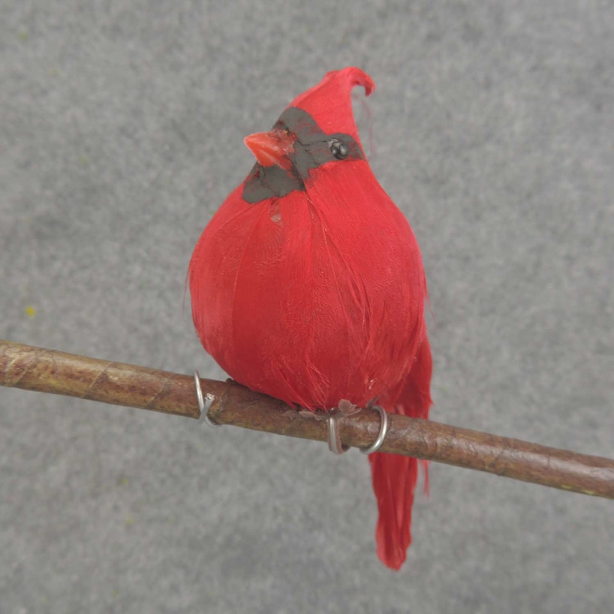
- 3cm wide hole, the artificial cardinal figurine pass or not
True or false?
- false
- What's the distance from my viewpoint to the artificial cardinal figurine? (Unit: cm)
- 20.5cm
